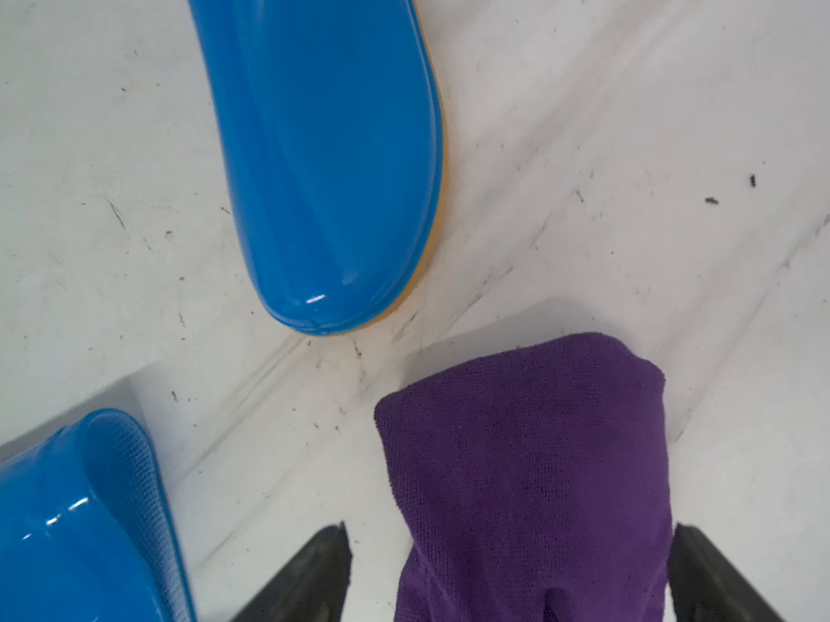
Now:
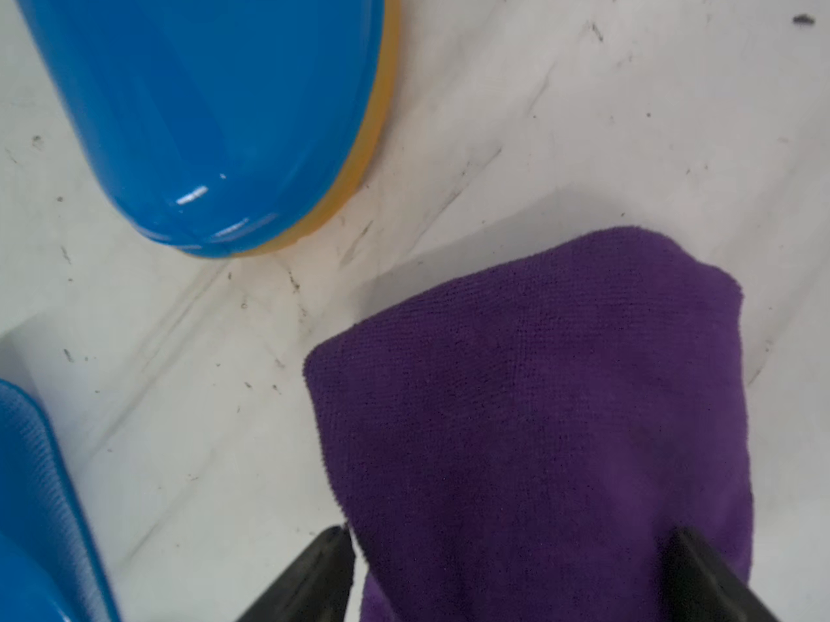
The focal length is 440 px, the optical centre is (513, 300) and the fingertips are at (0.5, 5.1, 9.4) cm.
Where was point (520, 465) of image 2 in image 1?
[522, 485]
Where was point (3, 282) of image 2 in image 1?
[128, 337]
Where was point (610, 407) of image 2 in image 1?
[582, 449]
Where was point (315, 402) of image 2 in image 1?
[384, 438]
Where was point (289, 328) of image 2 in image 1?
[351, 385]
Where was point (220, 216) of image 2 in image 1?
[333, 310]
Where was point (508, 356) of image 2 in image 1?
[516, 412]
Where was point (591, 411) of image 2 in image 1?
[569, 451]
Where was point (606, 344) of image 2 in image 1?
[579, 407]
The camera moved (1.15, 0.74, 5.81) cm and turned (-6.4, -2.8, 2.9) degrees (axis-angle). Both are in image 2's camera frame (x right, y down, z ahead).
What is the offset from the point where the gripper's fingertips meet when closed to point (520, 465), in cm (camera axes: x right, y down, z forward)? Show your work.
Match in image 1: (522, 485)
Lens distortion: small, but non-square pixels can throw off triangulation
Depth ≈ 8.8 cm
Right of the camera ≈ 0.1 cm
Down from the camera ≈ 3.1 cm
From the fingertips = (right, down, depth) − fingertips = (0.1, 3.1, 8.8) − (0.5, 5.1, 9.4) = (-0.4, -2.0, -0.6) cm
Between the fingers? no
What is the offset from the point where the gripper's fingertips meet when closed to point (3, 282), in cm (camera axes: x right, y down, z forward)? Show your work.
Match in image 1: (128, 337)
Lens distortion: small
Corrected for the turn = (128, 337) rotated by (6.4, 2.8, -2.9) degrees = (167, 305)
Shift in x = 167 − 3 = 164 px
Pixels from centre = 167 − 513 = -346 px
Depth = (focal length × move right − pixels from centre × move ahead) / shift = (440 × 1.15 − (-346) × 5.81) / 164 = (506 − (-2010.26)) / 164 = 2516.26 / 164 = 15.3 cm
Right of the camera = (x − centre x) × depth / focal length = (3 − 513) × 15.3 / 440 = -17.7 cm
Down from the camera = (y − centre y) × depth / focal length = (282 − 300) × 15.3 / 440 = -0.6 cm
From the fingertips = (right, down, depth) − fingertips = (-17.7, -0.6, 15.3) − (0.5, 5.1, 9.4) = (-18.2, -5.7, 5.9) cm
Between the fingers? no
